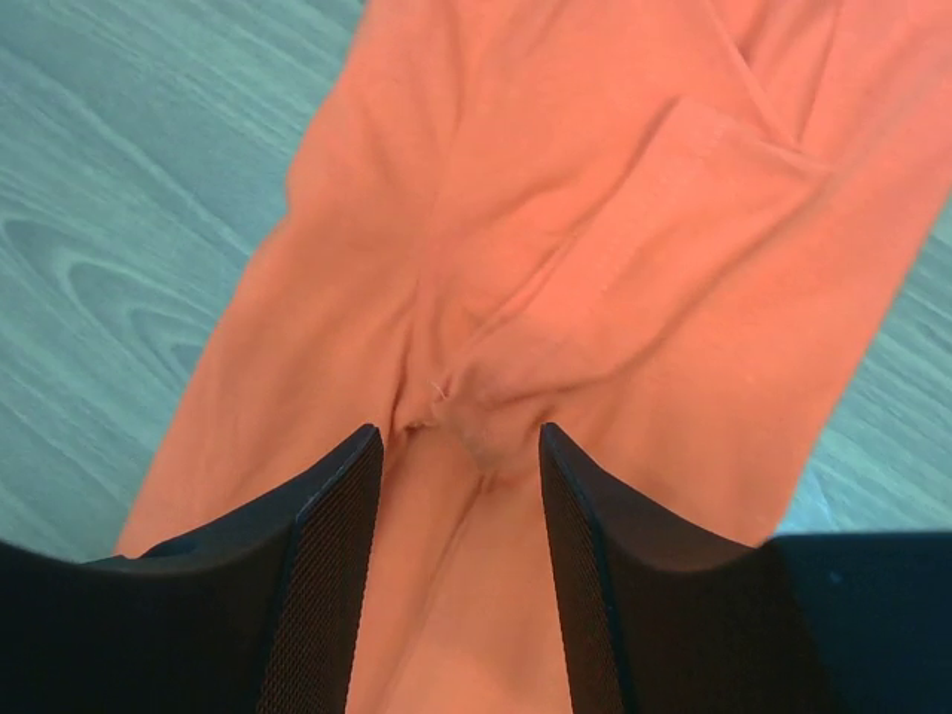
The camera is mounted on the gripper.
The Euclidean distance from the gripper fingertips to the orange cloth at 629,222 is 11.1 centimeters.
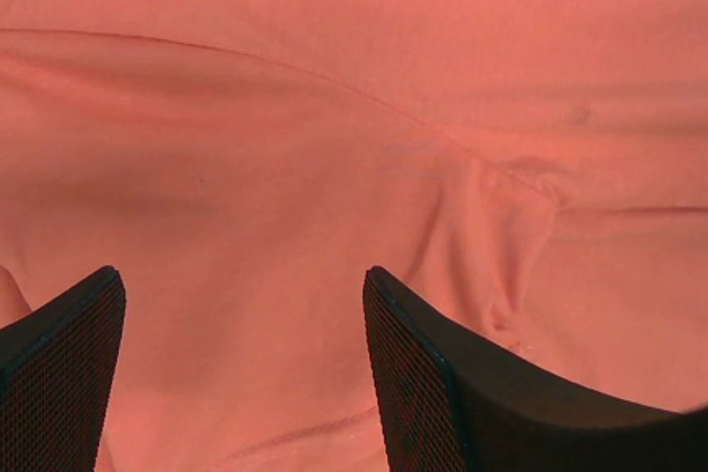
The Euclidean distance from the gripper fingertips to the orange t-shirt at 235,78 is 8.1 centimeters.
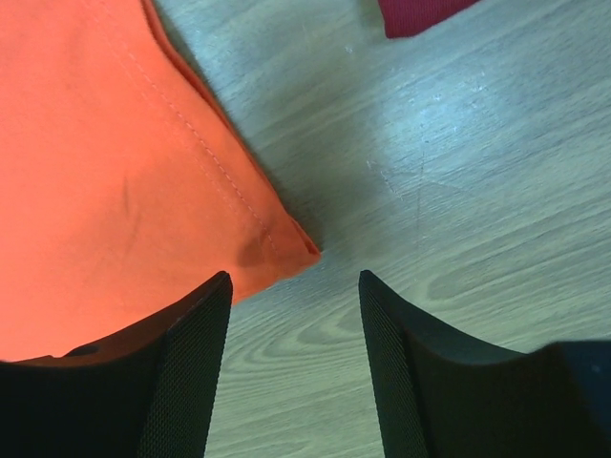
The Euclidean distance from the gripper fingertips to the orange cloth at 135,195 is 7.2 centimeters.
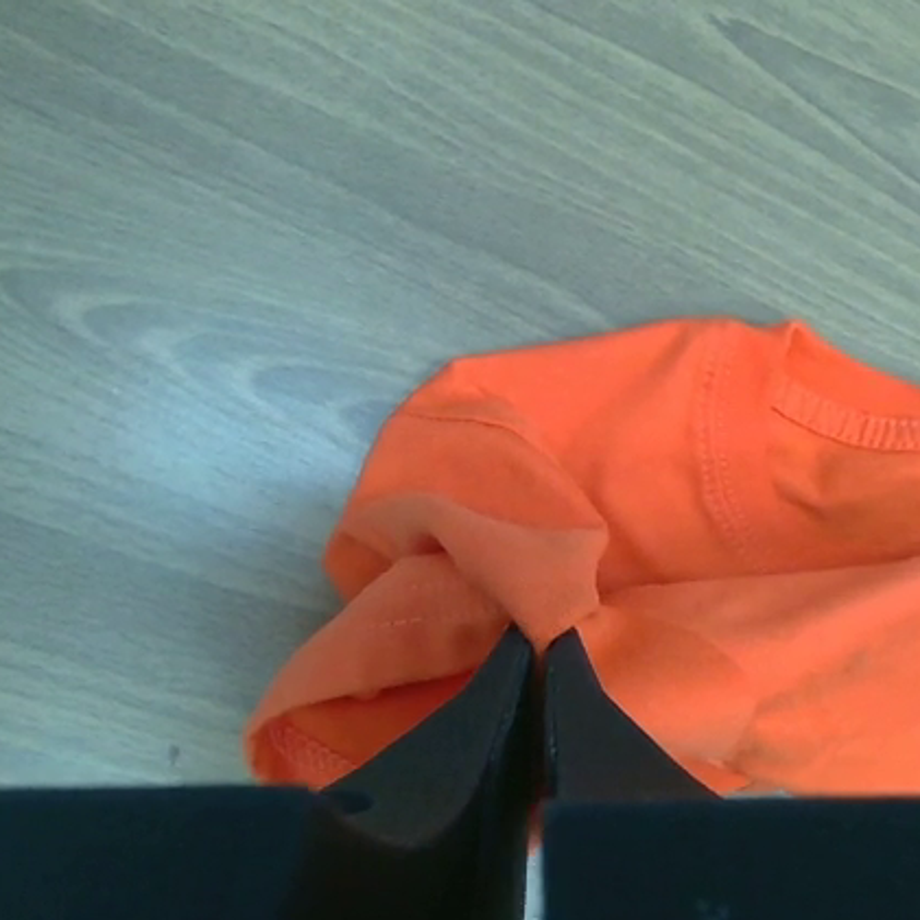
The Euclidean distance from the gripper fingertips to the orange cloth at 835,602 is 14.2 centimeters.
